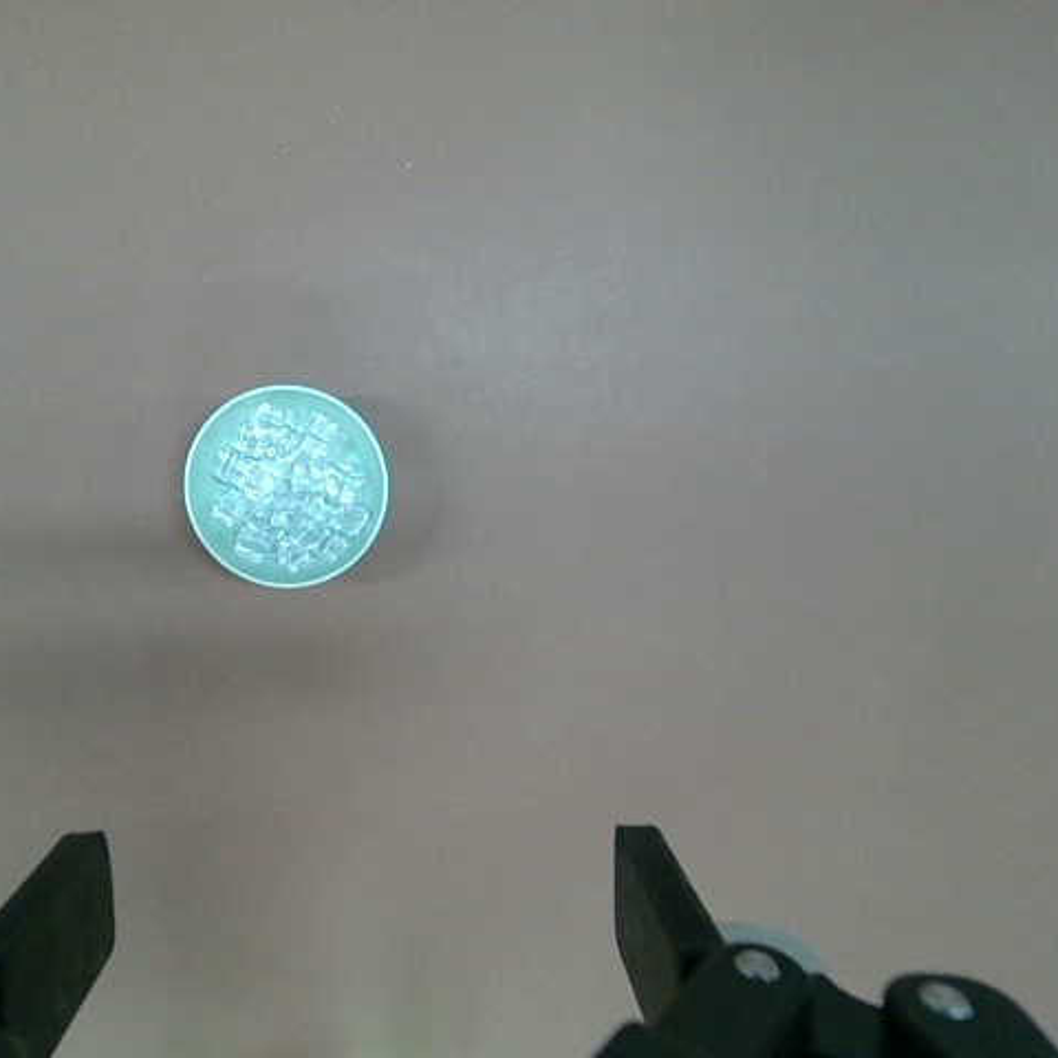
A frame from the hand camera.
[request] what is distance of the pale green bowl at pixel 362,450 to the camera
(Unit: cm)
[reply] Somewhere near 59.2 centimetres.
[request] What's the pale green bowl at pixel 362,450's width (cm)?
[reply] I'd estimate 13.6 centimetres.
